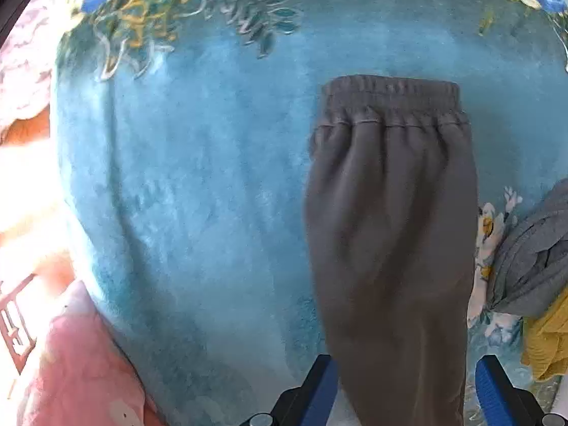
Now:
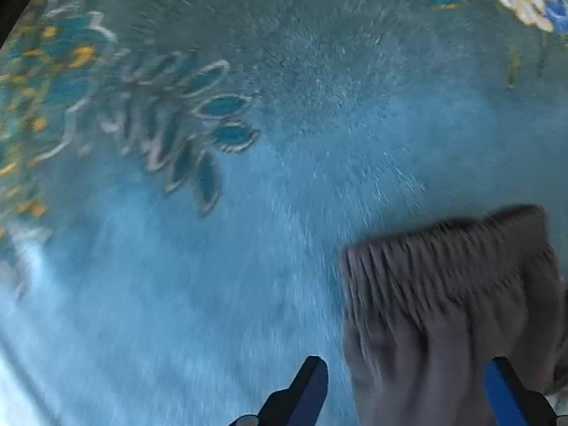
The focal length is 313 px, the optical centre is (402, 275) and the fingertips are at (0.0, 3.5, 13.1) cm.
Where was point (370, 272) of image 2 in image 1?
[331, 91]
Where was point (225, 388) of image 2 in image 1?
[231, 154]
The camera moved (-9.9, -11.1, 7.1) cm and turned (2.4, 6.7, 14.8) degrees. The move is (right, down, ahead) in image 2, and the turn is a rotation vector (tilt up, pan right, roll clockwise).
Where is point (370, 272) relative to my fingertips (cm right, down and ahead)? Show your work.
Match in image 1: (331, 91)
Lens distortion: too large to triangulate
Depth by eye ~ 15.6 cm
Right of the camera = (x - centre x) * depth / focal length = (370 - 402) * 15.6 / 313 = -1.6 cm
Down from the camera = (y - centre y) * depth / focal length = (272 - 275) * 15.6 / 313 = -0.1 cm
From the fingertips = (right, down, depth) - fingertips = (-1.6, -0.1, 15.6) - (0.0, 3.5, 13.1) = (-1.6, -3.6, 2.5) cm
Is that point where the fingertips would close? no
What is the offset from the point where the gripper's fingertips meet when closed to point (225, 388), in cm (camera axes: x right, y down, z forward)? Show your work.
Match in image 1: (231, 154)
Lens distortion: too large to triangulate
Depth by eye ~ 14.1 cm
Right of the camera ~ -9.5 cm
Down from the camera ~ 6.1 cm
From the fingertips = (right, down, depth) - fingertips = (-9.5, 6.1, 14.1) - (0.0, 3.5, 13.1) = (-9.5, 2.6, 1.0) cm
Is that point where the fingertips would close? no
